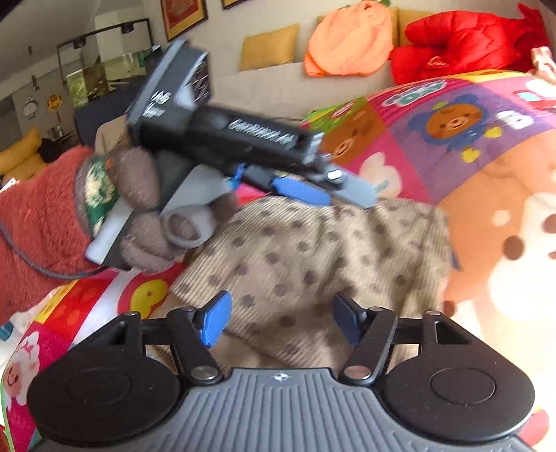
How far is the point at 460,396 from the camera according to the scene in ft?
0.127

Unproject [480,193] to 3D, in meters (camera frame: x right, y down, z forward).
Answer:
(0.194, -0.042, 0.196)

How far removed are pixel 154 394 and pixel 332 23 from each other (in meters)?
1.216

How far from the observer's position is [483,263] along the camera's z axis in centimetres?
16.8

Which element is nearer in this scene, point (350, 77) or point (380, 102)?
point (380, 102)

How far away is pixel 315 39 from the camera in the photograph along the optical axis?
2.776 feet

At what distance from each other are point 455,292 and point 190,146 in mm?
229

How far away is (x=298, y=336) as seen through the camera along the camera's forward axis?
0.513ft

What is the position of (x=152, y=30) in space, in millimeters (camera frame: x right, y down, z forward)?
(-1311, -2079, 1759)

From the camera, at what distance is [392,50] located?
2.272 ft

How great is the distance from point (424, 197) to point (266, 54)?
1300 mm

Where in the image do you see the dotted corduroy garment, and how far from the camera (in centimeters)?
(312,253), 18.4 centimeters

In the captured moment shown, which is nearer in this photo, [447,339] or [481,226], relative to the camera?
[447,339]

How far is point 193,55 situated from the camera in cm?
14.3

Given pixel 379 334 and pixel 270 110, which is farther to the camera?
pixel 270 110

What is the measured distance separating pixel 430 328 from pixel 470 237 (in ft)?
0.542

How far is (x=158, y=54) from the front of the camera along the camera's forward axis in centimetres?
184.7

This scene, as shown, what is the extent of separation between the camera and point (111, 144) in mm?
1577
